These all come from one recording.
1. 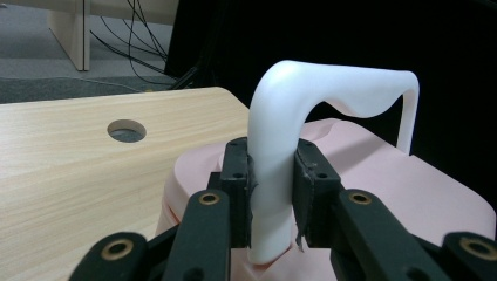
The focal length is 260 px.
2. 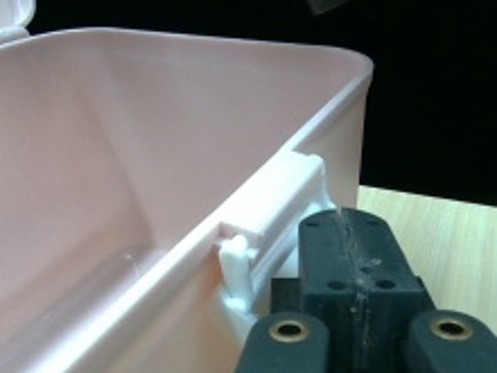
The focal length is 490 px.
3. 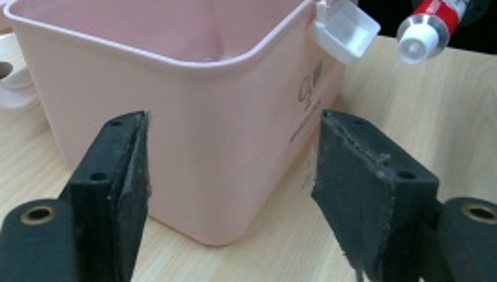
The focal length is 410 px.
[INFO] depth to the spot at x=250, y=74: 0.173 meters.
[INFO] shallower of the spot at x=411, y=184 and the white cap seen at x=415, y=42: The spot at x=411, y=184.
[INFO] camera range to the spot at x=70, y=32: 0.181 meters.
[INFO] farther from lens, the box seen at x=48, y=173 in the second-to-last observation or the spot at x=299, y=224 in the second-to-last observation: The box seen at x=48, y=173 in the second-to-last observation.
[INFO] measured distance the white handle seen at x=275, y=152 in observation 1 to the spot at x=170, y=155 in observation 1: 0.284 meters.
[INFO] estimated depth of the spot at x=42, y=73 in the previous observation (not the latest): 0.239 meters.
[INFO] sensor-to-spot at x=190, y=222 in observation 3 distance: 0.236 meters.
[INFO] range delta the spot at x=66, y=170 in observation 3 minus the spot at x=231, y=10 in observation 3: -0.096 meters.
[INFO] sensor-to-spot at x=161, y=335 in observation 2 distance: 0.080 meters.
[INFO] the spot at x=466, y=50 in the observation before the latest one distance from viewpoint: 0.684 meters.
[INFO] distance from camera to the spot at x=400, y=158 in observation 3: 0.082 meters.
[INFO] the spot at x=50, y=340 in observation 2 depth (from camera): 0.247 meters.
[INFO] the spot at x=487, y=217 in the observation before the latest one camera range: 0.311 meters.
